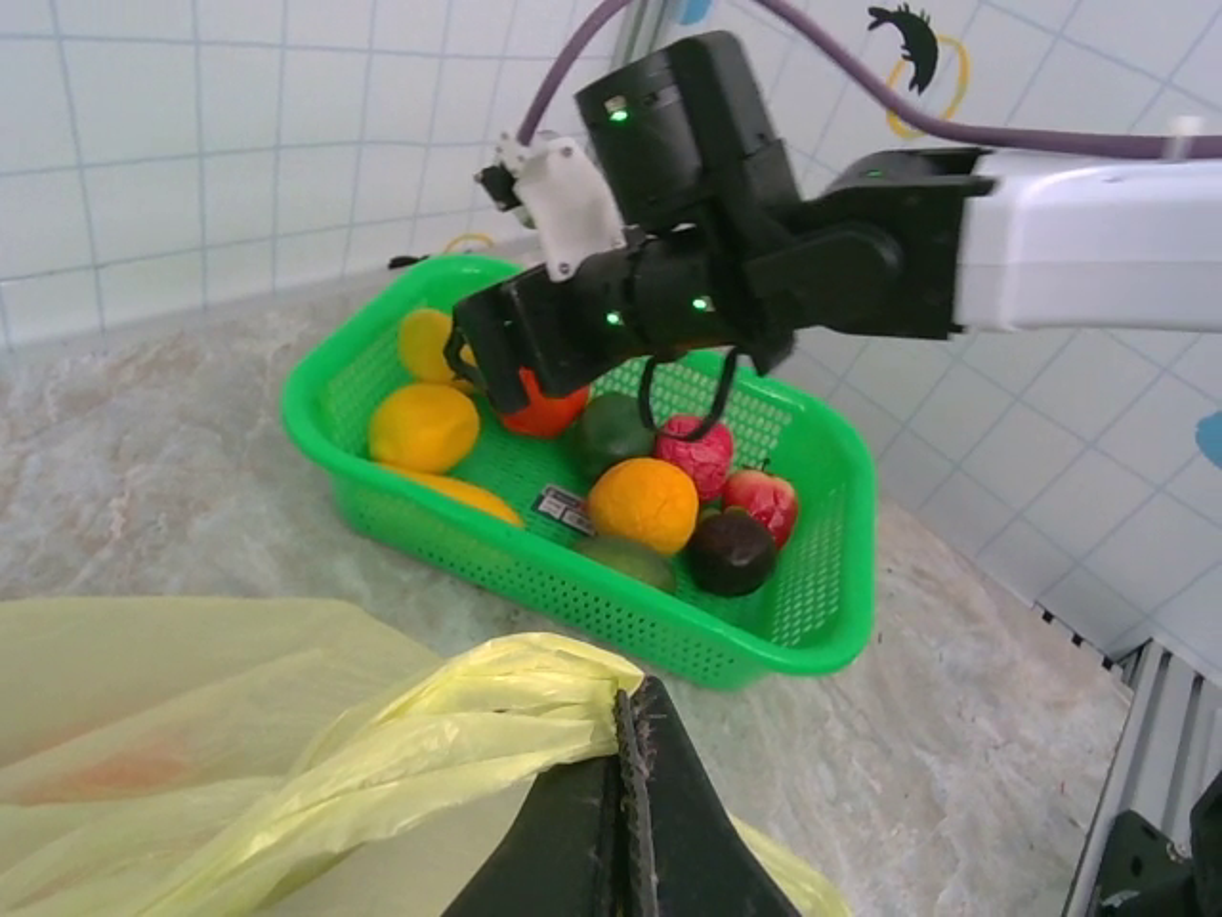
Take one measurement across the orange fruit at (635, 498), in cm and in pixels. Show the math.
True span ≈ 7.3 cm
Edge pixels: (595, 485), (696, 519)
Span in the image = √((696 − 595)² + (519 − 485)²) = 107 px
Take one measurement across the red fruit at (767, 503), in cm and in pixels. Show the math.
True span ≈ 5.8 cm
Edge pixels: (732, 476), (794, 523)
Span in the image = √((794 − 732)² + (523 − 476)²) = 78 px
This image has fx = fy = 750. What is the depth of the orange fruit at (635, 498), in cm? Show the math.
Distance = focal length × true span / span in the image = 750 × 7.3 / 107 = 51.2 cm
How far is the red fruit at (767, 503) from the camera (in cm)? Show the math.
Distance = focal length × true span / span in the image = 750 × 5.8 / 78 = 55.8 cm
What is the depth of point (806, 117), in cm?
71.1
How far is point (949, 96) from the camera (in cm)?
62.7
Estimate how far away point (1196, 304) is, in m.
0.24
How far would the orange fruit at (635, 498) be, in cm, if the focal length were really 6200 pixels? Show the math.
Distance = focal length × true span / span in the image = 6200 × 7.3 / 107 = 423.0 cm
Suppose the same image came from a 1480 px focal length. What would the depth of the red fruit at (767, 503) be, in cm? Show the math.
Distance = focal length × true span / span in the image = 1480 × 5.8 / 78 = 110.1 cm
